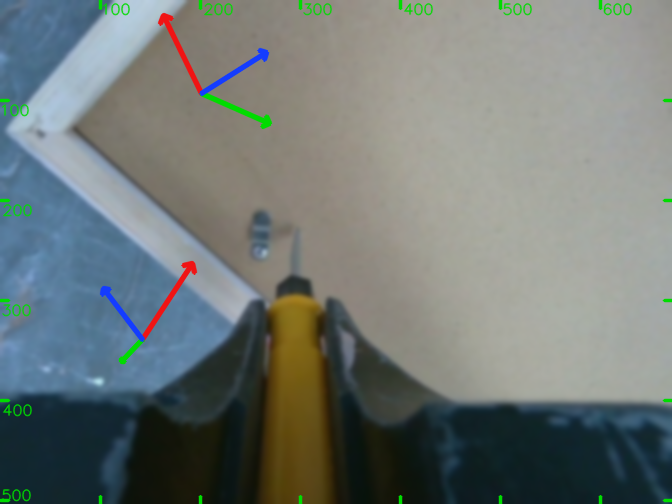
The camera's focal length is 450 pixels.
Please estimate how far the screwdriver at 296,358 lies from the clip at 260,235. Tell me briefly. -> Roughly 111 millimeters in a straight line.
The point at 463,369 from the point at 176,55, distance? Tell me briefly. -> Around 201 millimeters.
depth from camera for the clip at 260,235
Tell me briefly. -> Estimated at 200 millimeters.
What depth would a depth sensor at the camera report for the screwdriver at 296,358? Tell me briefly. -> It's about 95 millimeters away.
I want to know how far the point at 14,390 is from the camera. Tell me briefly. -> Its depth is about 212 millimeters.
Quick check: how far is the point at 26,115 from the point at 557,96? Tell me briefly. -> roughly 212 millimeters
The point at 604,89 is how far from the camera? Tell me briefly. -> Estimated at 204 millimeters.
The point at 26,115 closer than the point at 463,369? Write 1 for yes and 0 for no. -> 1
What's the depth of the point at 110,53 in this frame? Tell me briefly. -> I'd estimate 158 millimeters.
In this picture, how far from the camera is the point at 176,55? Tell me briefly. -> The depth is 173 millimeters.
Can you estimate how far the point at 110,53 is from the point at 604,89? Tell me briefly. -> I'd say 202 millimeters.
